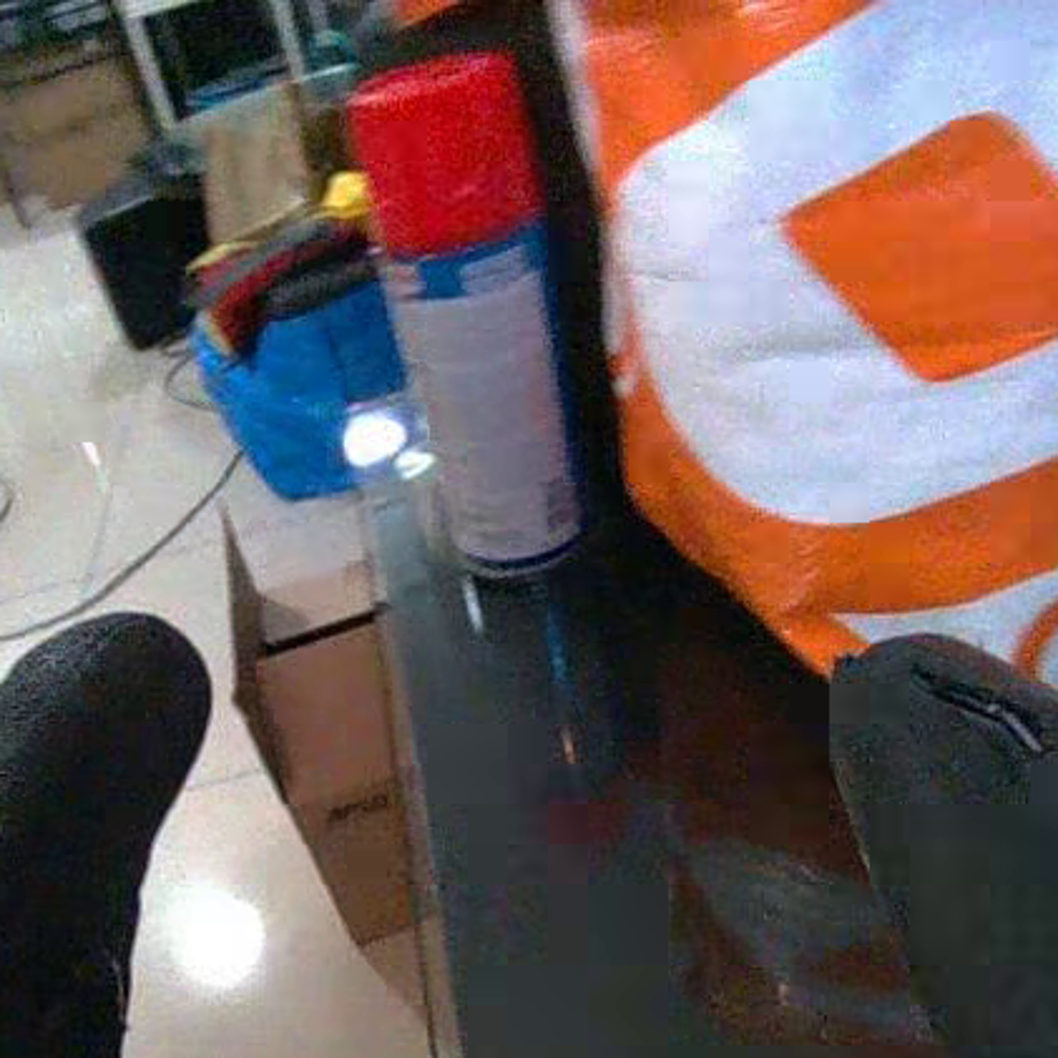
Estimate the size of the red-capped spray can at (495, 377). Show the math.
Physical size ~ 20.1 cm
Edge pixels: (424, 64), (538, 566)
Apparent size = sqrt((538 - 424)**2 + (566 - 64)**2) = 515 px
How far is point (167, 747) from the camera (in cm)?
9.0
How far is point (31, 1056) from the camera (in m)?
0.07
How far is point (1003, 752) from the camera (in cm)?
7.4
